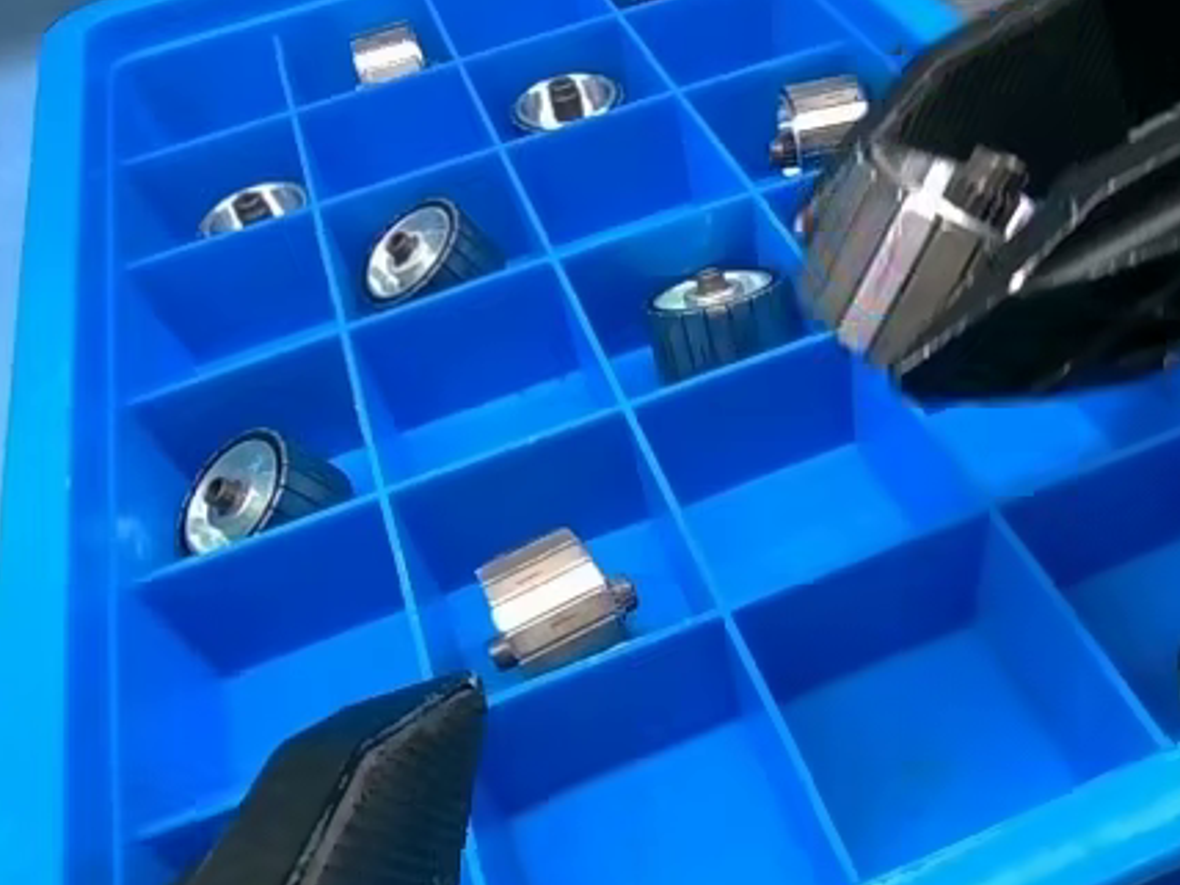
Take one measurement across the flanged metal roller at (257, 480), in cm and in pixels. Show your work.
Actual size: about 2.9 cm
Edges: (182, 510), (316, 458)
Size in pixels = sqrt((316 - 182)^2 + (510 - 458)^2) = 144 px
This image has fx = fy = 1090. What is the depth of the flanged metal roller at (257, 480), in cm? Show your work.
Distance = focal length * actual size / size in pixels = 1090 * 2.9 / 144 = 22.0 cm
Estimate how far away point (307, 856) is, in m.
0.069
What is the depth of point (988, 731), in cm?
19.1
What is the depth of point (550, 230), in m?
0.275
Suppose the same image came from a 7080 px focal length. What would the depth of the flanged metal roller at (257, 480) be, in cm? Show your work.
Distance = focal length * actual size / size in pixels = 7080 * 2.9 / 144 = 142.6 cm
